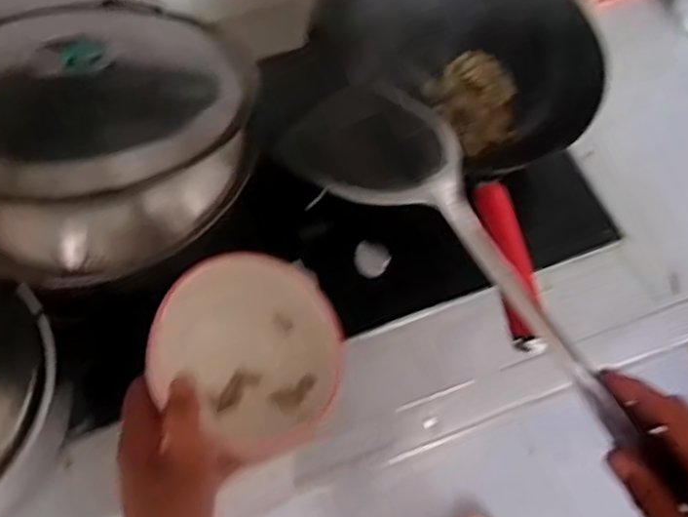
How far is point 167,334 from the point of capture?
49.7cm

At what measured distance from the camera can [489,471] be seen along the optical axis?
55.48 inches

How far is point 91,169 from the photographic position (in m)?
0.62

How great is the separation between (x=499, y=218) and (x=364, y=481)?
91.2 centimetres

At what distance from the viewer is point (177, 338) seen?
503 millimetres

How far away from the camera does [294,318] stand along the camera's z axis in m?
0.56

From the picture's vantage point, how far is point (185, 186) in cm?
69.2

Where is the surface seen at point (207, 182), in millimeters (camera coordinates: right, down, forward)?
(-136, -77, 697)

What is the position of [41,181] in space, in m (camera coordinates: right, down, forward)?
(-0.255, -0.066, 0.589)

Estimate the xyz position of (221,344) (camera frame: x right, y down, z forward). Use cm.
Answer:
(-9.1, 6.1, 53.0)

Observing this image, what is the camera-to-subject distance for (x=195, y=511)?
0.45 m

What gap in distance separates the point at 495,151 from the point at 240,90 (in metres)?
0.33

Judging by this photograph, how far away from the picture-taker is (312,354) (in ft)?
1.85

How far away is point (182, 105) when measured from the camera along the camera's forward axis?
66.8 centimetres

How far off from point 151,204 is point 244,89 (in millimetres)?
145
